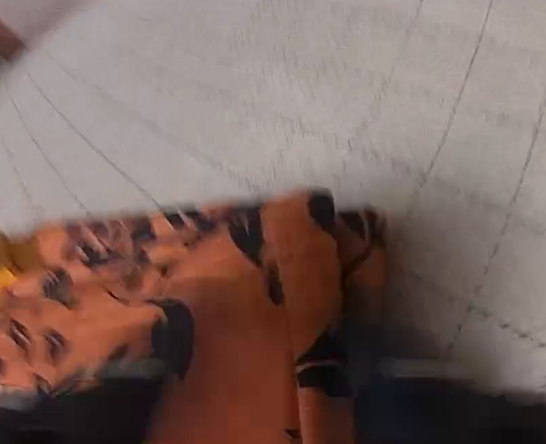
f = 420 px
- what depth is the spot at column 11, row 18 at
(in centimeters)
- The depth is 44.9 cm.
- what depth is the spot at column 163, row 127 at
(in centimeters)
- The depth is 22.3 cm.
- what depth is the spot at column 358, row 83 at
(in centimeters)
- The depth is 17.1 cm.
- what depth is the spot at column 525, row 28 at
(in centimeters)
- The depth is 13.9 cm.
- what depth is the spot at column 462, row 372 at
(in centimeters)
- The depth is 11.2 cm.
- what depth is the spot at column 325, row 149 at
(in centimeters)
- The depth is 16.6 cm.
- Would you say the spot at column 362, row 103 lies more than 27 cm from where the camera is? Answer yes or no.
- no
